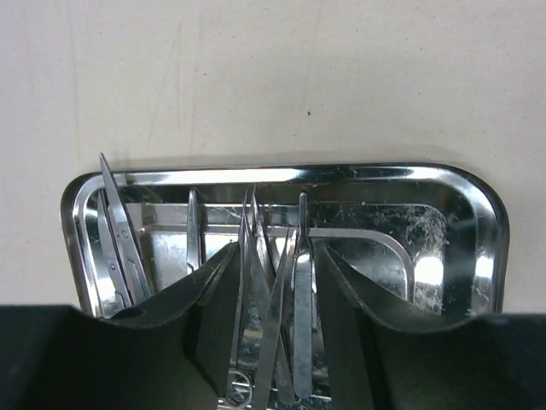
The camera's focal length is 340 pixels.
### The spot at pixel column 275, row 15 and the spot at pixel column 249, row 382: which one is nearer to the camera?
The spot at pixel column 275, row 15.

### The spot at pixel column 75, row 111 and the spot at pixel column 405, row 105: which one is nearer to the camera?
The spot at pixel column 405, row 105.

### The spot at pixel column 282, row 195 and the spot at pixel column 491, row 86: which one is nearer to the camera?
The spot at pixel column 491, row 86.

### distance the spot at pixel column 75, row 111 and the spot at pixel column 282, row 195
0.135 metres.

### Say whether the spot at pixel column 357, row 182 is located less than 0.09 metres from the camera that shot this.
Nope.

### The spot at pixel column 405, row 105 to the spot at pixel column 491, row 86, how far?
0.034 metres.

